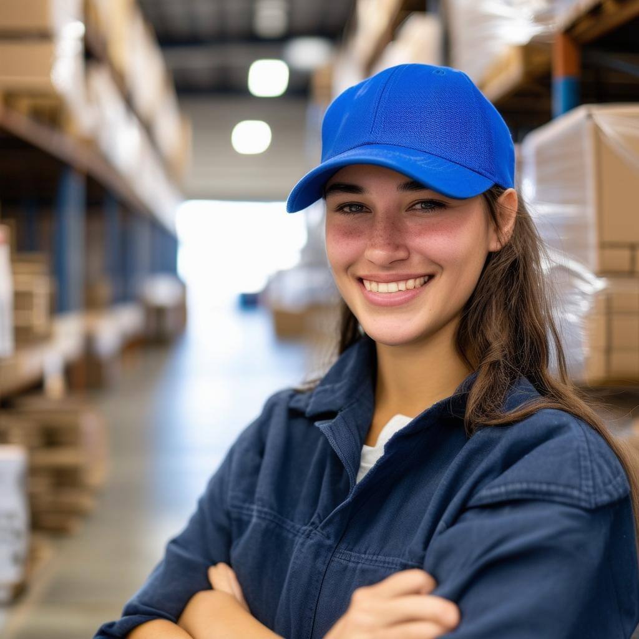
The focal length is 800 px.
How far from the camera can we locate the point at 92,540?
3.80 metres

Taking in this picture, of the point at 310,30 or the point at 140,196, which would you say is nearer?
the point at 140,196

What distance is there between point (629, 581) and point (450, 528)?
0.27 metres

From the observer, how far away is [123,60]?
809cm

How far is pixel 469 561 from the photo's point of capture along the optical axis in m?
1.08

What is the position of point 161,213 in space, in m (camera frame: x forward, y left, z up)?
(14.09, 2.77, 1.87)

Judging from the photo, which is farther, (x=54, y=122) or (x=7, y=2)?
(x=54, y=122)

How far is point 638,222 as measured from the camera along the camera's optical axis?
2234 millimetres

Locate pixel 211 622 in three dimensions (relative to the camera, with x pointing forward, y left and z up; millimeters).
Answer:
(1466, 198, -555)

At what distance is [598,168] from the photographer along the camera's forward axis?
2211mm

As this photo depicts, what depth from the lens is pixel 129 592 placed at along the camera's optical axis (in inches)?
127

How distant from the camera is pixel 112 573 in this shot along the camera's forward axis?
342 centimetres

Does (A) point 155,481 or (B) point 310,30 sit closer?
(A) point 155,481

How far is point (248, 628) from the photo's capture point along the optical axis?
55.9 inches

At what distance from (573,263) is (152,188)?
10114 mm

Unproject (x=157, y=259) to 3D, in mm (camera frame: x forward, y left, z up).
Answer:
(16359, 3309, 1218)

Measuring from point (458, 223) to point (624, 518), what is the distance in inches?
20.6

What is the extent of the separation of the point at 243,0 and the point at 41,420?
11997 mm

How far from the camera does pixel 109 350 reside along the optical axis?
26.2 ft

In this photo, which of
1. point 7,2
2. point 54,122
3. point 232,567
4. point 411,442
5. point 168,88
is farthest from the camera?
point 168,88

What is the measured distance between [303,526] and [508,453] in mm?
428

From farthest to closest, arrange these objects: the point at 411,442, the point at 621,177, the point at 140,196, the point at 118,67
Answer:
the point at 140,196, the point at 118,67, the point at 621,177, the point at 411,442

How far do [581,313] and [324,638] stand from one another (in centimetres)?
143
